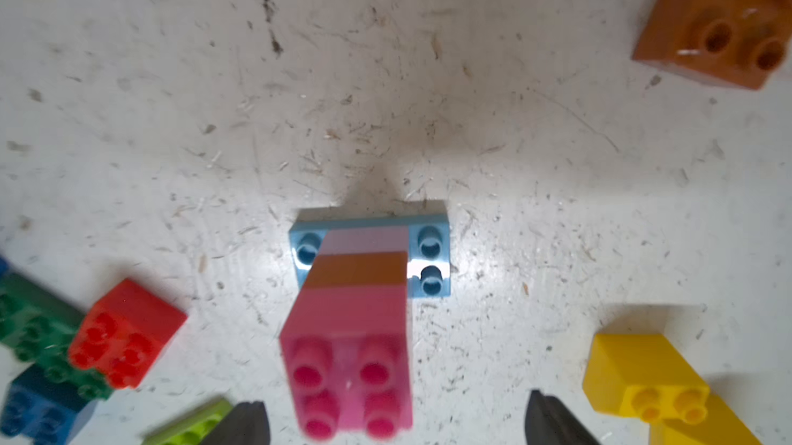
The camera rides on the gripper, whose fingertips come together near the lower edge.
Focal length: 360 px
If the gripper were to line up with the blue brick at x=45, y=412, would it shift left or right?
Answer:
left
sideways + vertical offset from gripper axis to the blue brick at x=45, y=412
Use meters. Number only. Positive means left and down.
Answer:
[0.162, 0.063]
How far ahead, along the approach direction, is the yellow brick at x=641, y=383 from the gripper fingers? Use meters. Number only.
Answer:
0.038
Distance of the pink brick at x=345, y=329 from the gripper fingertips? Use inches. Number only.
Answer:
1.1
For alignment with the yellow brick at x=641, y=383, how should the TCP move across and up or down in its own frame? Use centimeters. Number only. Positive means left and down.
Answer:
[-9.8, 2.9]
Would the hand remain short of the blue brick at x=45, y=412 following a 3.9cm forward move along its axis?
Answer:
yes
